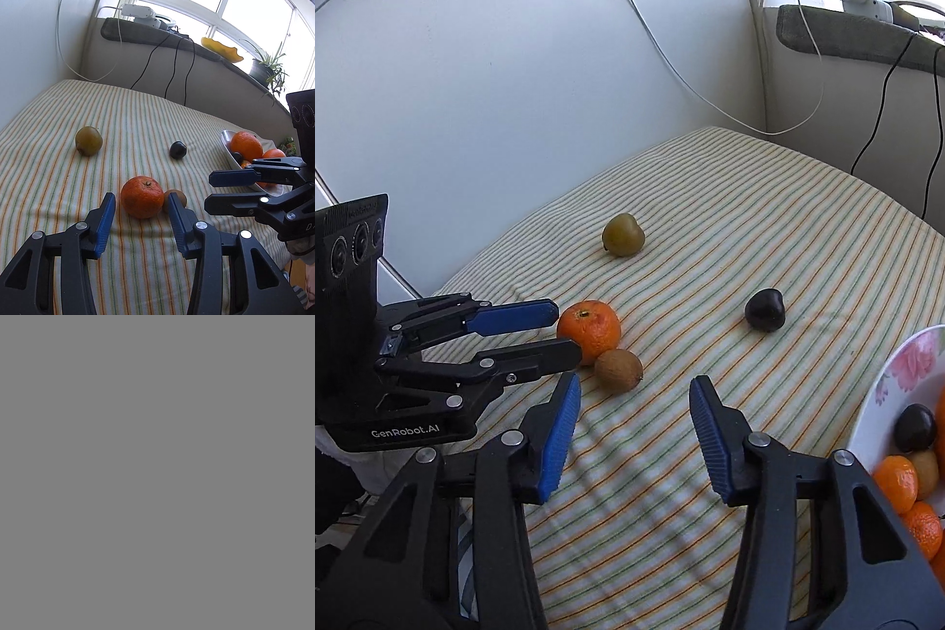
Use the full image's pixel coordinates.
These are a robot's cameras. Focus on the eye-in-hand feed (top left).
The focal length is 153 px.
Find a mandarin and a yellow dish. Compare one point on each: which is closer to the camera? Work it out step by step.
Mandarin: pixel (142, 200), depth ≈ 12.0 cm
Yellow dish: pixel (221, 48), depth ≈ 40.1 cm
Compare the depths: 12.0 < 40.1
Answer: mandarin
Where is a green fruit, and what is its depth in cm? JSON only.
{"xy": [88, 140], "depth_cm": 16.3}
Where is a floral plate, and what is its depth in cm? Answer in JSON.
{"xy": [227, 138], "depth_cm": 27.7}
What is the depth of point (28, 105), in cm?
20.8
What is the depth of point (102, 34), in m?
0.358
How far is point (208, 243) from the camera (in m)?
0.062
